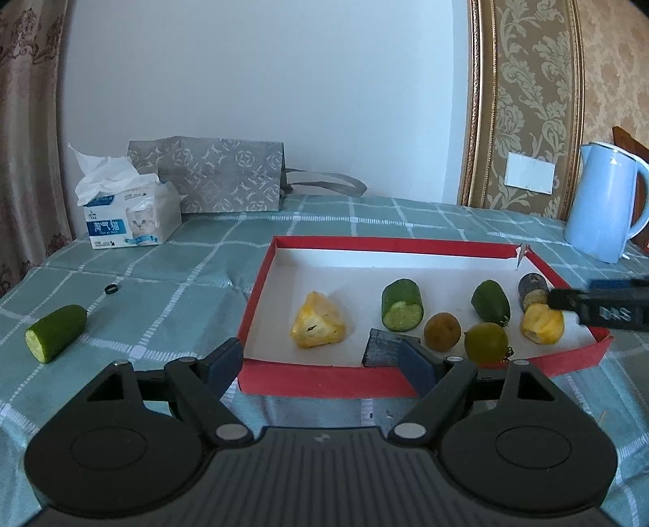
To move the tissue box at (130, 219) away from the middle of the image, do I slide it left or right?
Left

After spinning the image a full circle, would the teal checked cloth at (203, 259) lie right or left of centre?
Left

An arrow drawn on the photo from the yellow wedge to the brown round fruit at (442, 330) points which way horizontally, left or right?
Right

